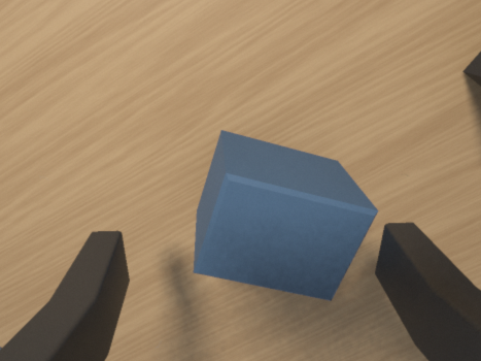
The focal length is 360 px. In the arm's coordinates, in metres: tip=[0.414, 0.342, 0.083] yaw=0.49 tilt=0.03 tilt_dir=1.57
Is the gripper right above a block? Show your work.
Block: at (278, 218)
Spot straight below the gripper: (250, 240)
Error right in the image ≈ 0.009 m
Error up in the image ≈ 0.008 m
Image right, in the arm's axes = (cos(yaw), sin(yaw)) = (cos(0.49), sin(0.49)) = (0.882, 0.471)
Image up, in the arm's axes = (-sin(yaw), cos(yaw)) = (-0.471, 0.882)
Move = error right × image right + error up × image up = 0.009 × (0.882, 0.471) + 0.008 × (-0.471, 0.882) = (0.004, 0.011) m
New position = tip + move = (0.414, 0.342) + (0.004, 0.011) = (0.418, 0.353) m
Distance to move = √(0.004² + 0.011²) = 0.012 m
Lined up (within 0.02 m)? 0.012 < 0.02, so yes
